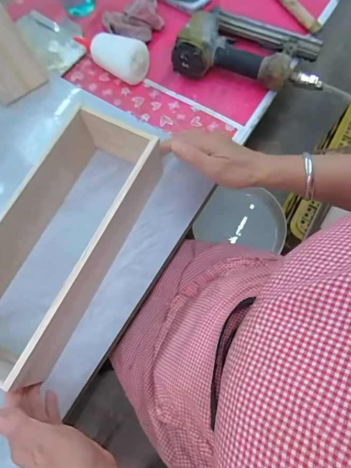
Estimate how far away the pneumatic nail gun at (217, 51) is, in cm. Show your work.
Opposite edges: (176, 38), (317, 58)
Real size ≈ 24.5 cm
Apparent size = √((317 − 176)² + (58 − 38)²) = 142 px
Focal length ≈ 290 px
Distance from the camera = focal length × real size ÷ apparent size = 290 × 24.5 ÷ 142 = 50.0 cm
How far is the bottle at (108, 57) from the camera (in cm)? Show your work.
Opposite edges: (73, 37), (145, 78)
Real size ≈ 14.5 cm
Apparent size = √((145 − 73)² + (78 − 37)²) = 83 px
Distance from the camera = focal length × real size ÷ apparent size = 290 × 14.5 ÷ 83 = 50.7 cm
